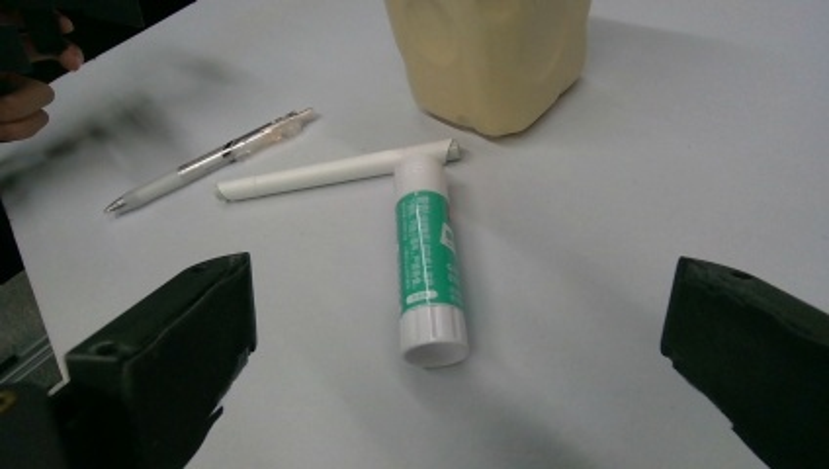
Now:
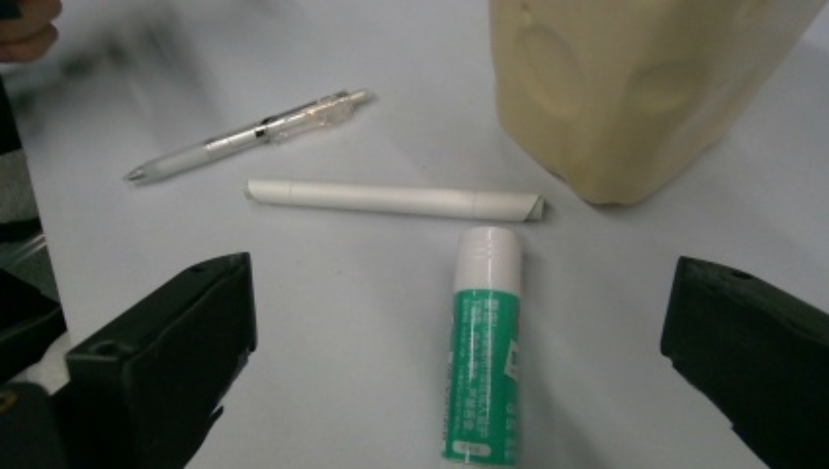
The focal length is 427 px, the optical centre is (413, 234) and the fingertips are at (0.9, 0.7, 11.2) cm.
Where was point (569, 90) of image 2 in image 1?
[447, 34]
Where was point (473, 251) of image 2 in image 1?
[405, 170]
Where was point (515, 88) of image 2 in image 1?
[416, 57]
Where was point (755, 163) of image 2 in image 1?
[610, 94]
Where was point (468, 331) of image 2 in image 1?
[407, 221]
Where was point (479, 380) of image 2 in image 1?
[421, 249]
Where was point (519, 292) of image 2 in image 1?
[446, 196]
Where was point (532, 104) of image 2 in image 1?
[430, 63]
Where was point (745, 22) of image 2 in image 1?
out of view
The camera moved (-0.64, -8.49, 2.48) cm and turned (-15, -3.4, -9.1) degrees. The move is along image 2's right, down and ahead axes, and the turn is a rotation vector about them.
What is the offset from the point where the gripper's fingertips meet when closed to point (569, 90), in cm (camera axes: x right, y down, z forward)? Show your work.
Same point in image 1: (447, 34)
Lens distortion: small
Without the rotation = (447, 34) rotated by (15, 3.4, 9.1) degrees = (529, -116)
Parallax in y = -116 - 90 = -206 px
Pixels from centre = -116 - 234 = -350 px
Depth = (focal length × move down - pixels from centre × move ahead) / parallax = (427 × (-8.49) - (-350) × 2.48) / (-206) = (-3625.23 - (-868)) / (-206) = -2757.23 / (-206) = 13.4 cm
Right of the camera = (x - centre x) × depth / focal length = (569 - 413) × 13.4 / 427 = 4.9 cm
Down from the camera = (y - centre y) × depth / focal length = (90 - 234) × 13.4 / 427 = -4.5 cm
Offset = (right, down, depth) - fingertips = (4.9, -4.5, 13.4) - (0.9, 0.7, 11.2) = (4.0, -5.2, 2.2) cm
Between the fingers? no
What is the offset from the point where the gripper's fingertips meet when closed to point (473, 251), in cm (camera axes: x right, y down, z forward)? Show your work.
Same point in image 1: (405, 170)
Lens distortion: small
Without the rotation = (405, 170) rotated by (15, 3.4, 9.1) degrees = (451, 50)
Parallax in y = 50 - 251 = -201 px
Pixels from centre = 50 - 234 = -184 px
Depth = (focal length × move down - pixels from centre × move ahead) / parallax = (427 × (-8.49) - (-184) × 2.48) / (-201) = (-3625.23 - (-456.32)) / (-201) = -3168.91 / (-201) = 15.8 cm
Right of the camera = (x - centre x) × depth / focal length = (473 - 413) × 15.8 / 427 = 2.2 cm
Down from the camera = (y - centre y) × depth / focal length = (251 - 234) × 15.8 / 427 = 0.6 cm
Offset = (right, down, depth) - fingertips = (2.2, 0.6, 15.8) - (0.9, 0.7, 11.2) = (1.3, -0.1, 4.6) cm
Between the fingers? no
